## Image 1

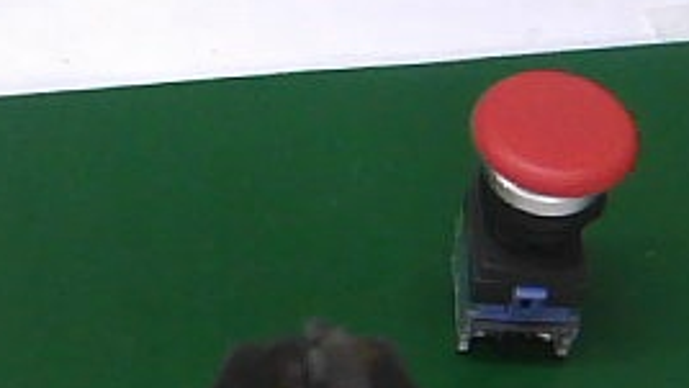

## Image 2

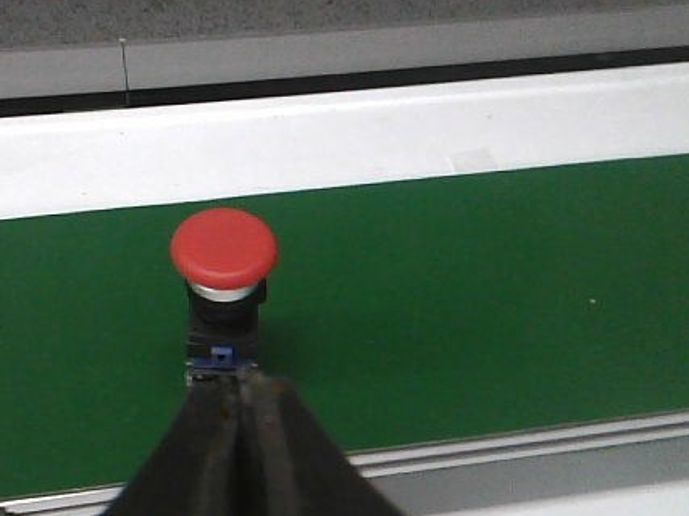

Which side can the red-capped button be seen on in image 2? Left
